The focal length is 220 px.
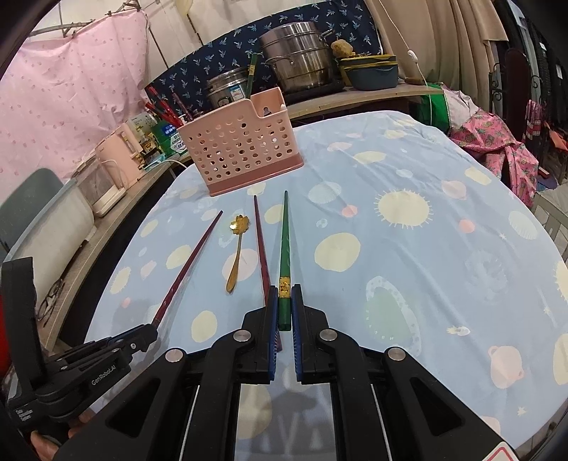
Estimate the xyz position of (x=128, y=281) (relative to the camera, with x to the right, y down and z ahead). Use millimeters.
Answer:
(-264, 72, 297)

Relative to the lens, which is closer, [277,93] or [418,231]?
[418,231]

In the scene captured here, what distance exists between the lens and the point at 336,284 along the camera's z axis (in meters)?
0.184

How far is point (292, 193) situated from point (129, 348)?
271mm

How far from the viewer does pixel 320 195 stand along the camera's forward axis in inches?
11.11

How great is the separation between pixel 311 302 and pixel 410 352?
0.092m

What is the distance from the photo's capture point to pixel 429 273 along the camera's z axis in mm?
157

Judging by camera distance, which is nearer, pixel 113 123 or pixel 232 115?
pixel 232 115

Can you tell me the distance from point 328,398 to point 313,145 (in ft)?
1.377

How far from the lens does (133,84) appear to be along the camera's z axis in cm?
83.1

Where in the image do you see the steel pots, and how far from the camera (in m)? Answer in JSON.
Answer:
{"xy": [298, 60], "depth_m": 0.660}

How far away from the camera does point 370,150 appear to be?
13.18 inches

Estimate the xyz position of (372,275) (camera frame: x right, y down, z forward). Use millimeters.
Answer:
(74, 31, 178)

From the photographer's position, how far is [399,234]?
7.75 inches

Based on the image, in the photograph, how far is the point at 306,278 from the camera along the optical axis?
0.199 m

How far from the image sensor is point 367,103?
62.2 centimetres

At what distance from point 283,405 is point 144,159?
3.827 feet

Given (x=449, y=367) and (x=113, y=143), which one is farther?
(x=113, y=143)
